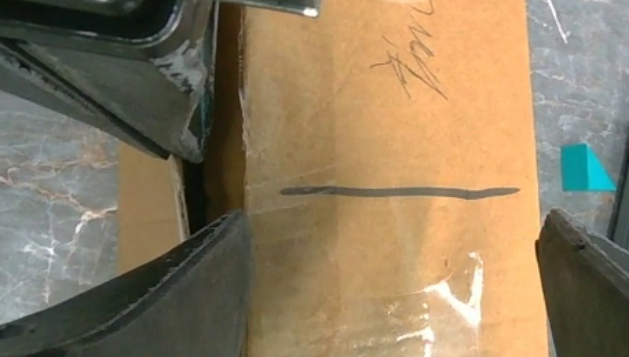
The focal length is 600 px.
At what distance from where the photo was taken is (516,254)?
19.8 centimetres

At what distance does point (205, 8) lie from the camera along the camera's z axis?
0.083m

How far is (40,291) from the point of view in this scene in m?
0.281

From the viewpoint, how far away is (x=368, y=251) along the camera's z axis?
169 mm

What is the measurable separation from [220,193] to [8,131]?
6.08 inches

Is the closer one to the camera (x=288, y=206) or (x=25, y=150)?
(x=288, y=206)

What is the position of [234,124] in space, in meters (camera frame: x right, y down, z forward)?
(-0.020, -0.014, 0.162)

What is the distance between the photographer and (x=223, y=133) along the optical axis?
16.6 centimetres

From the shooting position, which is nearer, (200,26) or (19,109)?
(200,26)

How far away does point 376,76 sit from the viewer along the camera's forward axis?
0.583 ft

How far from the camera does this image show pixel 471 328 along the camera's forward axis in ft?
0.595

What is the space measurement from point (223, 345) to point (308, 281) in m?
0.041

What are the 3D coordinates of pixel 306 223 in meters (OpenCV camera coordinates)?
(-0.002, 0.012, 0.163)

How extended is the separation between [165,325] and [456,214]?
0.115 metres

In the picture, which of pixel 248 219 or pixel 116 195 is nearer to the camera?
pixel 248 219

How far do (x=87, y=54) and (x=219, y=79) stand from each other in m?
0.079

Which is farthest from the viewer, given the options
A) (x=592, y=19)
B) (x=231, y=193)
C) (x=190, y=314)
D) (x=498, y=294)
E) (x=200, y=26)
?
(x=592, y=19)

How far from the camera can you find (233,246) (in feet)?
0.423

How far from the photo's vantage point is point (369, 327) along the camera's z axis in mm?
164

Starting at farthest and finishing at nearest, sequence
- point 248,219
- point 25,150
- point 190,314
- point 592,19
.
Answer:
point 592,19 > point 25,150 > point 248,219 > point 190,314

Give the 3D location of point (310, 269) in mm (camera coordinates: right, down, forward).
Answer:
(-1, 24, 160)

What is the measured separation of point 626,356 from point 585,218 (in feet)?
1.343

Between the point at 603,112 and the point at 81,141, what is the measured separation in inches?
15.74
